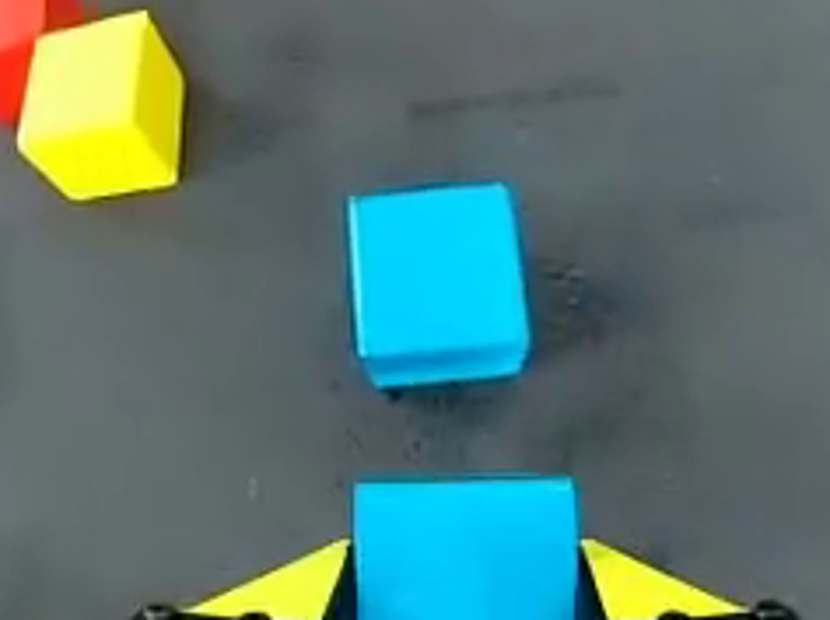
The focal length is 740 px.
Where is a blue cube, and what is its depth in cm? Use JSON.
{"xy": [436, 257], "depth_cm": 13.0}
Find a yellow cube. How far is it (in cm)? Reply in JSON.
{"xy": [99, 124], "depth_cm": 13.8}
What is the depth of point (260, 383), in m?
0.152
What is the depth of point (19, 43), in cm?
14.5
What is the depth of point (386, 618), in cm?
9.2
